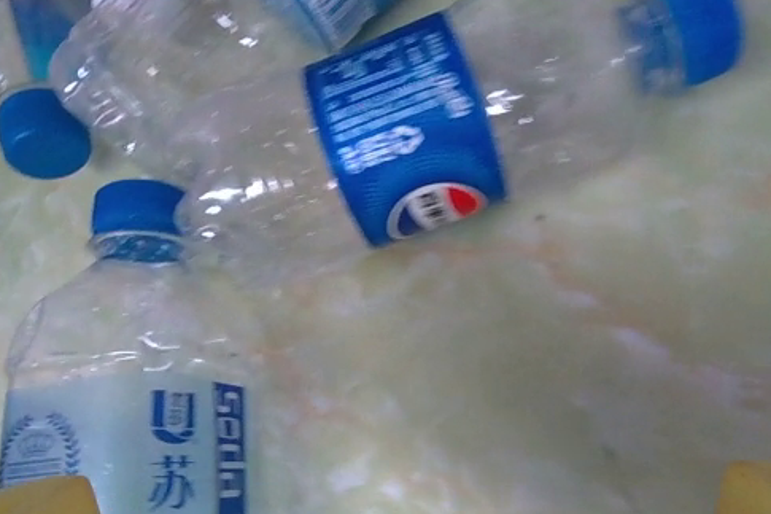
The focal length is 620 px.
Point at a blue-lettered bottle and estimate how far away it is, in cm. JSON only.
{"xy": [129, 376], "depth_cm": 15.8}
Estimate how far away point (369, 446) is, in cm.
18.7
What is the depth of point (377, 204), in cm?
15.9
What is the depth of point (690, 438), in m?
0.162
